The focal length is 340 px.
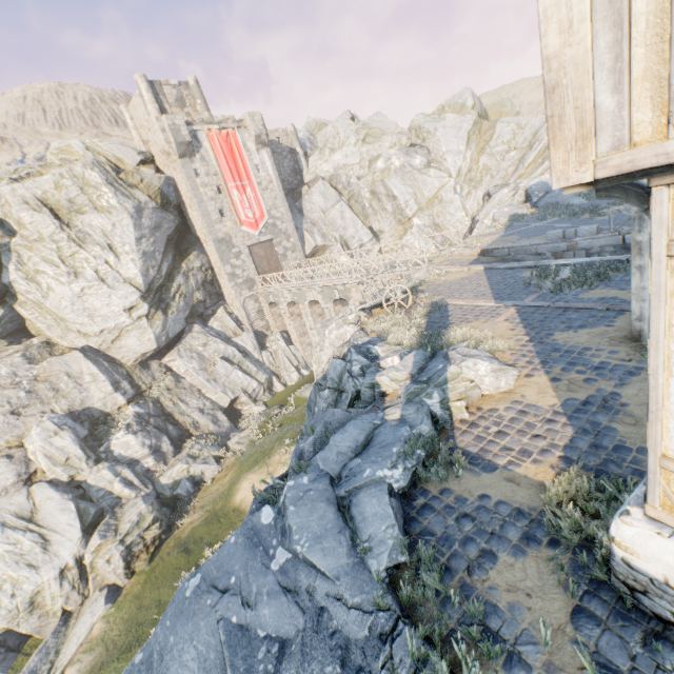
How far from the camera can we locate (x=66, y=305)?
2305 centimetres

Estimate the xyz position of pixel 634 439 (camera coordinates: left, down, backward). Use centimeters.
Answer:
(-443, 153, -502)

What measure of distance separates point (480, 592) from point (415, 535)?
3.34 ft

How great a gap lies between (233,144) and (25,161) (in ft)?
163

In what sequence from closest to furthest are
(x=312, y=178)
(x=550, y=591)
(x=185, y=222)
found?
(x=550, y=591)
(x=185, y=222)
(x=312, y=178)

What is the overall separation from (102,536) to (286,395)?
1504cm

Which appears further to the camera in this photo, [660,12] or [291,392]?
[291,392]

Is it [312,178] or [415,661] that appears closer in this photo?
[415,661]

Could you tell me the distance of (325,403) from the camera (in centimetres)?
1047

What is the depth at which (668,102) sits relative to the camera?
1812 mm

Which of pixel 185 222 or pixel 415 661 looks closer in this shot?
pixel 415 661

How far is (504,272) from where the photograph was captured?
47.4 ft

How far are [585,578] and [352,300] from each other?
21.0 metres

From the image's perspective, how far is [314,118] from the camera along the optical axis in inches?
1807

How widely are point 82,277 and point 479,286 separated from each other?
2543 centimetres

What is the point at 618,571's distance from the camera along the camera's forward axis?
3312 mm

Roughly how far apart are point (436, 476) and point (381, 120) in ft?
150

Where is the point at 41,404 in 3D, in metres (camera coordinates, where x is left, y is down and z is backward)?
(18.53, 4.26, -21.14)

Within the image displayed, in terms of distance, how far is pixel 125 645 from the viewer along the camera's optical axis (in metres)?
13.0

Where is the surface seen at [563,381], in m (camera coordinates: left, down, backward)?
(-4.52, 0.89, -6.71)

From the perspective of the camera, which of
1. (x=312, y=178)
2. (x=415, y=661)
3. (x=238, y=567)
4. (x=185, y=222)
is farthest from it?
(x=312, y=178)

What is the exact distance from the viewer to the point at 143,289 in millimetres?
24547

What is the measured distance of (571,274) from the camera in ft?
37.4
